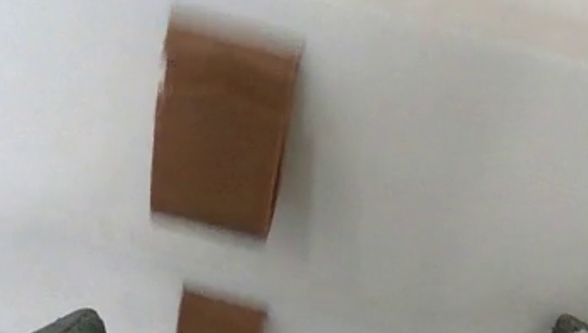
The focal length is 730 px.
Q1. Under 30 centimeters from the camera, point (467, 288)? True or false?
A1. true

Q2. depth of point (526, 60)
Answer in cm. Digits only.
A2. 10.3

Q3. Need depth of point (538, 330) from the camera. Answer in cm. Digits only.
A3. 14.4

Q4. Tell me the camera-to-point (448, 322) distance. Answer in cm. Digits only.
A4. 14.9

